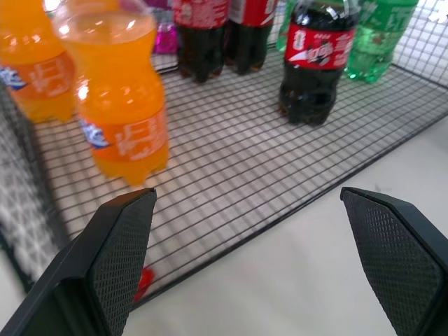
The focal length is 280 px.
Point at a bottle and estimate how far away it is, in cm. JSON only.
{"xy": [323, 27], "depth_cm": 22.8}
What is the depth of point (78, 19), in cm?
14.8
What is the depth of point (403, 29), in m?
0.329
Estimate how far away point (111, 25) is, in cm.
15.2
